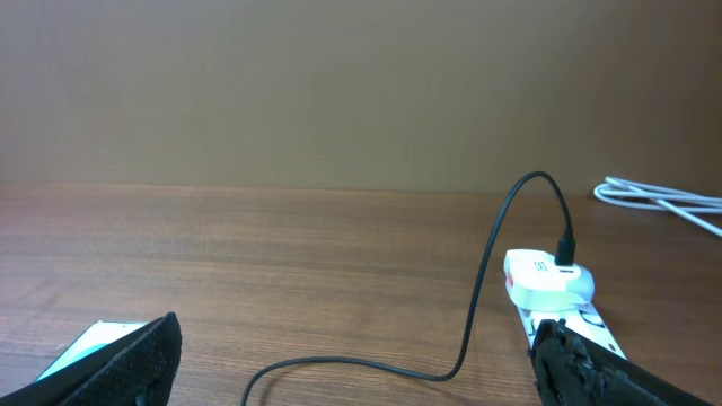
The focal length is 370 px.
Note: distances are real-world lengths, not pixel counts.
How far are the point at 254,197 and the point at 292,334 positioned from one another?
333 millimetres

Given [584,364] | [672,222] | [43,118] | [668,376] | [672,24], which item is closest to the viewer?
[584,364]

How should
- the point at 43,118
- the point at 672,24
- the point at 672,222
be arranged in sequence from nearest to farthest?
the point at 672,24 → the point at 672,222 → the point at 43,118

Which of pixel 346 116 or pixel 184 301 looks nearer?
pixel 184 301

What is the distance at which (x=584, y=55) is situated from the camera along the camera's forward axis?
51.3 centimetres

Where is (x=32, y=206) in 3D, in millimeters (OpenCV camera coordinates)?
(-551, 9, 614)

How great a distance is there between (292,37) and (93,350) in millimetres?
461

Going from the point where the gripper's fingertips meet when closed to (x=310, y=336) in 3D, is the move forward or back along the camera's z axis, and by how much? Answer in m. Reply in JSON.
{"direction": "forward", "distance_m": 0.244}

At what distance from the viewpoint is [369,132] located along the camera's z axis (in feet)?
1.966

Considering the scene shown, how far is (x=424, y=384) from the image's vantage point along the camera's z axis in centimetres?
29.2

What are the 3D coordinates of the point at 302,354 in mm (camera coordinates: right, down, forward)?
(-48, 134, 320)

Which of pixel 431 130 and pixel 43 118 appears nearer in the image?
pixel 431 130

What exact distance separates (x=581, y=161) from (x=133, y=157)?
776 mm

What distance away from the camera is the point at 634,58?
506 millimetres

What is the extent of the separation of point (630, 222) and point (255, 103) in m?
0.596

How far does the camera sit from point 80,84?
0.618 meters

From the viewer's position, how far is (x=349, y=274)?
42.5 centimetres

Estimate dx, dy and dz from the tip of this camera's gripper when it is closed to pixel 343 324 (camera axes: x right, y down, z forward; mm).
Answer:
(-13, 83, 259)

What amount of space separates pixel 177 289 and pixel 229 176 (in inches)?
11.74

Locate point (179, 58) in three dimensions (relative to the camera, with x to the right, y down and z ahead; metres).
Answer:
(-0.283, -0.230, 0.580)

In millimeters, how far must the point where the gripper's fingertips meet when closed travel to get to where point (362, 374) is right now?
233

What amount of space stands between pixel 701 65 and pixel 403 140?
42.0cm

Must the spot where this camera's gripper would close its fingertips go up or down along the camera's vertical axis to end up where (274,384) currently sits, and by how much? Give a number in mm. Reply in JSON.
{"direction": "down", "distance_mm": 113}

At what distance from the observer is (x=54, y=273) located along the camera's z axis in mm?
437

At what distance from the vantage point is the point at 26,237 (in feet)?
1.701

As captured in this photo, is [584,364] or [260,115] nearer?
[584,364]

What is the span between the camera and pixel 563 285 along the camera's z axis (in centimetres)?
31.7
